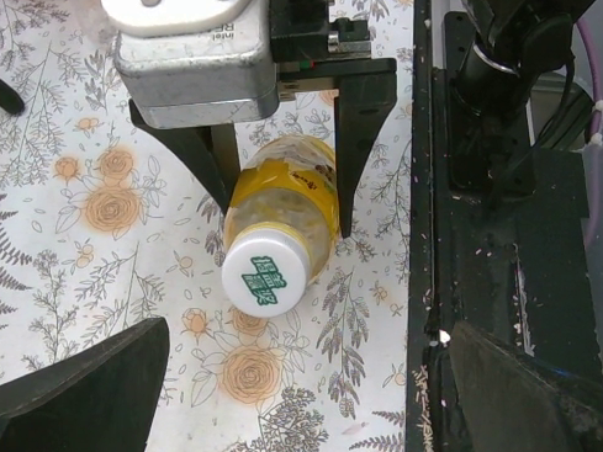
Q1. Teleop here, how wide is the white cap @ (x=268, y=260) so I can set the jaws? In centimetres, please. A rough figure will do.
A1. 3 cm

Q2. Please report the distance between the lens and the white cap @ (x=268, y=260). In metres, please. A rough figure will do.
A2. 0.16 m

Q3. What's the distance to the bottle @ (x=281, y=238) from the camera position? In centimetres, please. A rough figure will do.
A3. 16 cm

